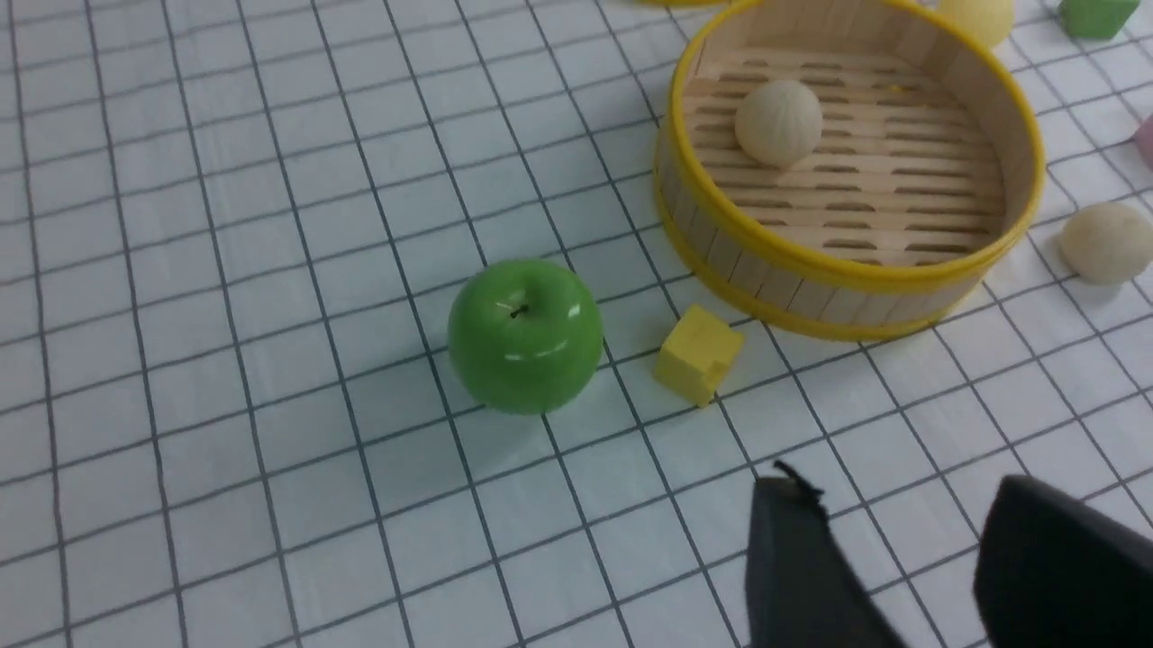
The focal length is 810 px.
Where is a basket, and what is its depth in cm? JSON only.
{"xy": [839, 273], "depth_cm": 42.2}
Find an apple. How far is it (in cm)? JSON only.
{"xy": [526, 329], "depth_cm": 38.9}
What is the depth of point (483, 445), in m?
0.429
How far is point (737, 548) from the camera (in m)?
0.409
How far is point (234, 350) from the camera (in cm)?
44.9
